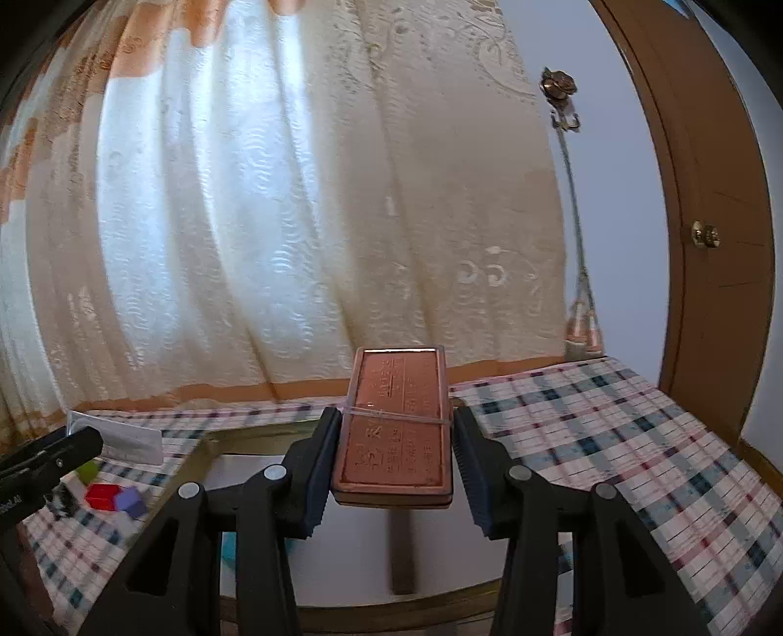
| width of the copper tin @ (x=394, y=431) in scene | 4 cm |
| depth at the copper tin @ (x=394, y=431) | 11 cm |
